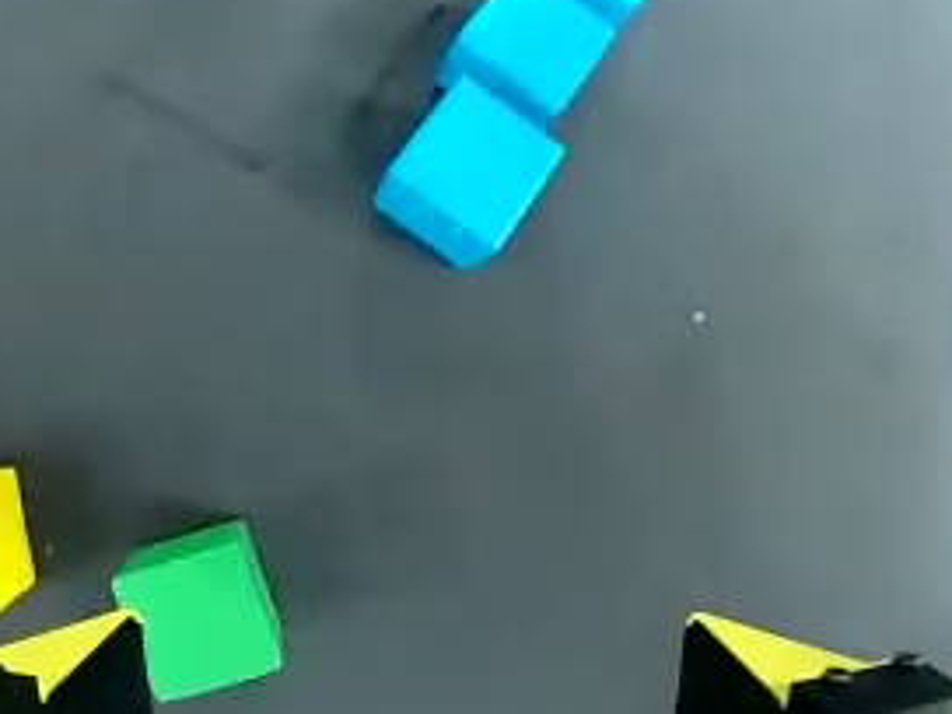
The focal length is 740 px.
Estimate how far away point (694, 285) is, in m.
0.20
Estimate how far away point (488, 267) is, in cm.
18.9
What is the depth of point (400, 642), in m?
0.18
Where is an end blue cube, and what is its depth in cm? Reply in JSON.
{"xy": [474, 166], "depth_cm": 15.8}
